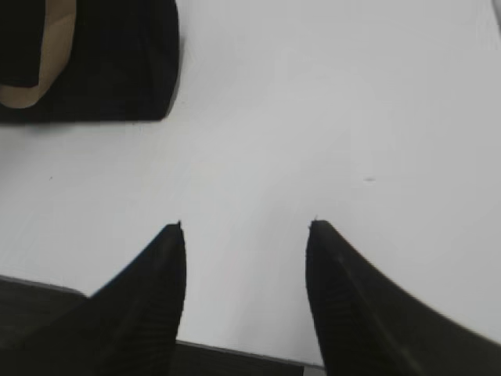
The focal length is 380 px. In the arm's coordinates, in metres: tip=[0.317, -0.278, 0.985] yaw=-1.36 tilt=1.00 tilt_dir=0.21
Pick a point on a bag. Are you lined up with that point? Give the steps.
Bag: at (102, 63)
Where the gripper would land if lowered vertically: (243, 355)
Gap right in the image ~ -0.129 m
Gap up in the image ~ 0.240 m
Image right, in the arm's axes = (cos(yaw), sin(yaw)) = (cos(-1.36), sin(-1.36)) = (0.209, -0.978)
Image up, in the arm's axes = (-sin(yaw), cos(yaw)) = (0.978, 0.209)
Move = gap right * image right + gap up * image up = -0.129 * (0.209, -0.978) + 0.240 * (0.978, 0.209) = (0.208, 0.176) m
Goal = tip + move = (0.317, -0.278) + (0.208, 0.176) = (0.525, -0.102) m
Length of the move = sqrt(0.208**2 + 0.176**2) = 0.272 m
Lined up (within 0.02 m)? 0.272 >= 0.02, so no
